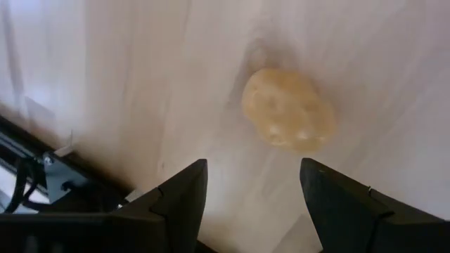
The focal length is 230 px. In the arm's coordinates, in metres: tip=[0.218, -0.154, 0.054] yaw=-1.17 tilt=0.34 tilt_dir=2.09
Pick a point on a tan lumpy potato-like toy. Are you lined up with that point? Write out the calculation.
Tan lumpy potato-like toy: at (291, 116)
Going straight down, the gripper lands at: (269, 125)
Gap right in the picture ≈ 0.015 m
Gap up in the picture ≈ 0.018 m
Picture right, in the arm's axes = (cos(yaw), sin(yaw)) = (cos(-1.17), sin(-1.17)) = (0.390, -0.921)
Picture up, in the arm's axes = (-sin(yaw), cos(yaw)) = (0.921, 0.390)
Move = gap right × picture right + gap up × picture up = 0.015 × (0.390, -0.921) + 0.018 × (0.921, 0.390) = (0.022, -0.007) m
New position = tip + move = (0.218, -0.154) + (0.022, -0.007) = (0.240, -0.161) m
Length of the move = √(0.022² + (-0.007)²) = 0.023 m
Lined up (within 0.02 m)? 0.023 ≥ 0.02, so no
